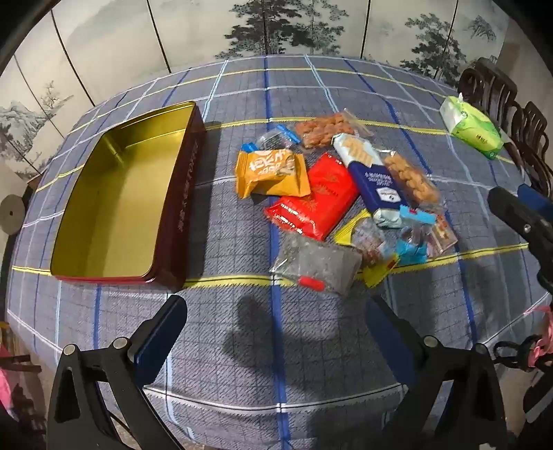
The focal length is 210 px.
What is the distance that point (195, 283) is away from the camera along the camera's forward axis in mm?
177

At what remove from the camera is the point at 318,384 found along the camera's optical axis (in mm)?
134

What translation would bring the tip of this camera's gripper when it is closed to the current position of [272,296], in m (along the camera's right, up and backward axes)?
(-0.002, -0.015, -0.039)

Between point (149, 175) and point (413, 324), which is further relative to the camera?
point (149, 175)

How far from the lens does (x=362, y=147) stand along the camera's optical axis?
0.213 meters

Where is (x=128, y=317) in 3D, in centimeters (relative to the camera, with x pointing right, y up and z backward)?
(-14.8, -8.3, -16.5)

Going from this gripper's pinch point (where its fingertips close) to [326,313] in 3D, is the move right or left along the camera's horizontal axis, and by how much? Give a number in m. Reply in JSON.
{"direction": "right", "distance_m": 0.042}

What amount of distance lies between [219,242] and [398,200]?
0.175m

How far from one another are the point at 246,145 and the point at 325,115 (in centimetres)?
13.2

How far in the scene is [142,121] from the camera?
23.6 cm

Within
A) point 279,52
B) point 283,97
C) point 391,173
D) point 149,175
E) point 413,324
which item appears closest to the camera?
point 413,324

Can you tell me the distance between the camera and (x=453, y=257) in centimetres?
17.4

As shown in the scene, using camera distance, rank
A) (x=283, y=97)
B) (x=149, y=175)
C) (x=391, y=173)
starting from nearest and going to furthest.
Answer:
(x=391, y=173), (x=149, y=175), (x=283, y=97)

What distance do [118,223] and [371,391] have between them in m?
0.319

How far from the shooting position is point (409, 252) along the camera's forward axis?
0.546 feet

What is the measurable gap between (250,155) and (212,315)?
0.529 ft

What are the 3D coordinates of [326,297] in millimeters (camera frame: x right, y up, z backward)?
(42, -51, -168)

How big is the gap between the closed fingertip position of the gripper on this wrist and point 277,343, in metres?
0.054

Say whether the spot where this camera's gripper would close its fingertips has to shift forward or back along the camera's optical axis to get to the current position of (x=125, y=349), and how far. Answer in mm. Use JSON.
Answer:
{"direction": "back", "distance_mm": 72}

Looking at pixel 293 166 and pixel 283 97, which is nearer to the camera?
pixel 293 166

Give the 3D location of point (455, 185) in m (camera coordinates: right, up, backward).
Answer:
(0.252, 0.070, -0.214)

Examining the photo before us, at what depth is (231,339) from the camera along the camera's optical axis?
0.497ft

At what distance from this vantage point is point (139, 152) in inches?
10.36

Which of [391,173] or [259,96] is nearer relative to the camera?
[391,173]

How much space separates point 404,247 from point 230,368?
181mm

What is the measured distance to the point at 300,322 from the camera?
6.27 inches

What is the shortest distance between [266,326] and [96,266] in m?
0.217
